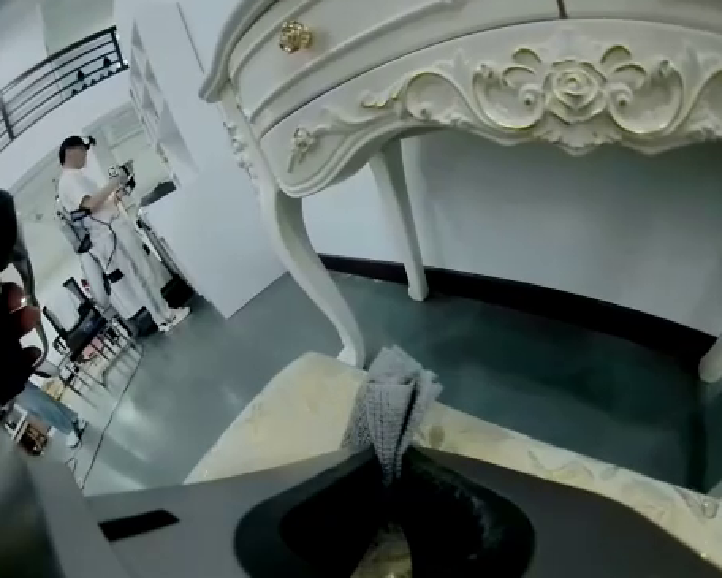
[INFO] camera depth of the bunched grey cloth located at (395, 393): 3.9 in
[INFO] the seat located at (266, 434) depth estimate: 5.6 in
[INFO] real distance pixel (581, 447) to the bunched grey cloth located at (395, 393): 23.1 in
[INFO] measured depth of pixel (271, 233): 18.5 in
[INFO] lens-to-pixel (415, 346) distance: 29.3 in
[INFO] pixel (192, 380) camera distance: 43.4 in
